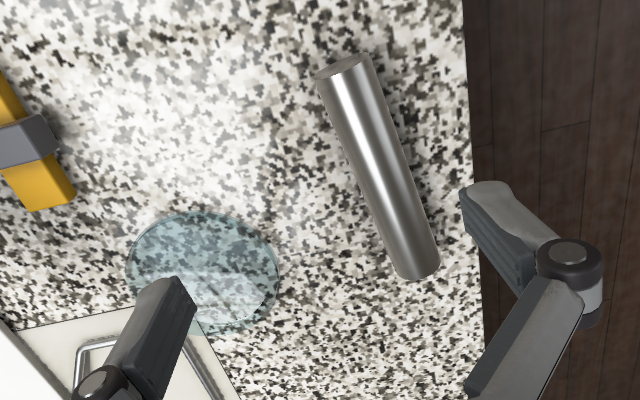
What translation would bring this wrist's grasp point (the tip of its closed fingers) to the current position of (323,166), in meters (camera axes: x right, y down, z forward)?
(0.003, -0.040, 0.155)

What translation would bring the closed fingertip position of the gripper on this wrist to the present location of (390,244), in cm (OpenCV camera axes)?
(5.0, 1.5, 15.2)

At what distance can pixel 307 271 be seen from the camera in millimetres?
330

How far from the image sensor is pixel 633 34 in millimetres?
1047

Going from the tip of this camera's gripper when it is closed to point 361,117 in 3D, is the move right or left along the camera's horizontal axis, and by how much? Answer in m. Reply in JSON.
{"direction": "right", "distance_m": 0.024}

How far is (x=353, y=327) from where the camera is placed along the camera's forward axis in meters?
0.363

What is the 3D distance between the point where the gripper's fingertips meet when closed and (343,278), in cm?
21.3

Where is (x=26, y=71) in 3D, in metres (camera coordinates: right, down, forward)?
(-0.184, -0.080, 0.248)

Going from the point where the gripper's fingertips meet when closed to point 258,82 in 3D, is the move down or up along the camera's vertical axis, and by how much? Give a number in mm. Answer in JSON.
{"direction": "up", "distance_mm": 92}

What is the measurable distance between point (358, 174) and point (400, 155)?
0.095ft

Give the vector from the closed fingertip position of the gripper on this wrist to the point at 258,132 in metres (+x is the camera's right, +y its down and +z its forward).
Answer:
(-0.042, -0.062, 0.142)

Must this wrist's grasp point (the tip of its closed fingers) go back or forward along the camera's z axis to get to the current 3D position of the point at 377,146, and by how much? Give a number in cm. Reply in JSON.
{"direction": "forward", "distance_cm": 11.1}

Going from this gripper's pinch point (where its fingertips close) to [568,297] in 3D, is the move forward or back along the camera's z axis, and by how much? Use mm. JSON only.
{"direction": "back", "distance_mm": 51}

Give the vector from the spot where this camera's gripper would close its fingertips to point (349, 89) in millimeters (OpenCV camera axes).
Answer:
(17, -78, 94)

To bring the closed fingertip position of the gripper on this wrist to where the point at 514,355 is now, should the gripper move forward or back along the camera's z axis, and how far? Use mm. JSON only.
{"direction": "back", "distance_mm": 60}

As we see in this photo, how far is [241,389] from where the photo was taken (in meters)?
0.402

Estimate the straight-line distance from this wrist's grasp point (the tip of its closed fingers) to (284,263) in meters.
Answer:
0.202

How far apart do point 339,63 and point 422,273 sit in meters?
0.157

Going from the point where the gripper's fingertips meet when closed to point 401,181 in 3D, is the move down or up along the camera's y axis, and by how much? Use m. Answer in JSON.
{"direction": "up", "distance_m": 0.028}

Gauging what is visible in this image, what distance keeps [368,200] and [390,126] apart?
0.053 metres
